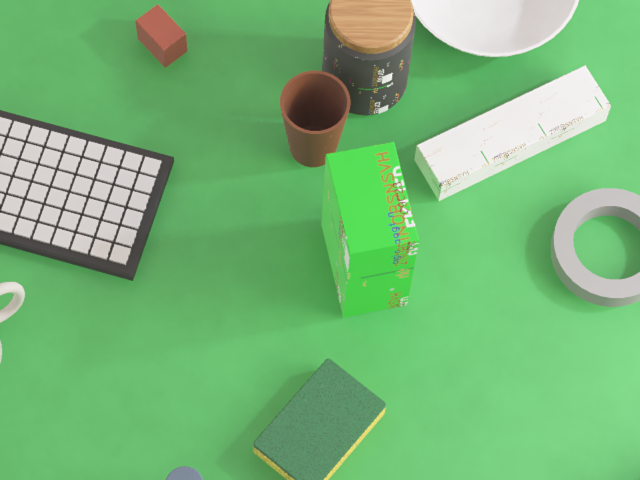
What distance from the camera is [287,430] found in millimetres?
1823

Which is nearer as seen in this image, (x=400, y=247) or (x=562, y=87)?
(x=400, y=247)

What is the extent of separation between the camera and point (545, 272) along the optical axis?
1915 mm

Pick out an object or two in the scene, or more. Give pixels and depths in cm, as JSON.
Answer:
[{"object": "sponge", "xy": [319, 425], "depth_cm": 182.5}]

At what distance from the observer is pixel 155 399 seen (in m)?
1.858

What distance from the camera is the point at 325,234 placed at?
1.908 m

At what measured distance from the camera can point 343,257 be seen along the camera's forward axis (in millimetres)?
1796

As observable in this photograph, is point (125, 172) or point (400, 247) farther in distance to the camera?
point (125, 172)

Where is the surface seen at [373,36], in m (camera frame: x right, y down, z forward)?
(0.049, -0.187, 1.846)

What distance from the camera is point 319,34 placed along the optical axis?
79.00 inches

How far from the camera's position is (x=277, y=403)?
1859 millimetres

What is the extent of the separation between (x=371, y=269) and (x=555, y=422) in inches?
9.22

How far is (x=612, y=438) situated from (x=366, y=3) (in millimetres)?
462

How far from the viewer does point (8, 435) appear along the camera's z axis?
6.041 feet

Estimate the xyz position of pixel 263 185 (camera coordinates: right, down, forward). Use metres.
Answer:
(-0.055, -0.053, 1.943)

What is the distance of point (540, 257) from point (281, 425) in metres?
0.305

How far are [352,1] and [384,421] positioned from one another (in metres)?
0.390
